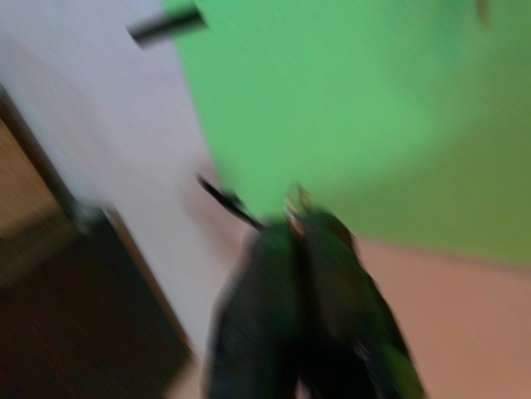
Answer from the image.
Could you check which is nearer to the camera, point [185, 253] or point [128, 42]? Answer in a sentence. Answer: Of point [185, 253] and point [128, 42], nearest the camera position is point [128, 42].
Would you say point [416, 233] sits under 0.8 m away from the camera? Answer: Yes.
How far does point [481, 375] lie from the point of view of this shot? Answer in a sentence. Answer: Looking through the camera, point [481, 375] is about 0.409 m away.
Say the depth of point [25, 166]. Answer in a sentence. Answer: Along the camera's viewing axis, point [25, 166] is 0.656 m out.
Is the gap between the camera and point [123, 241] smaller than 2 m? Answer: Yes.
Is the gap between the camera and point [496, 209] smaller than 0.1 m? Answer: No.
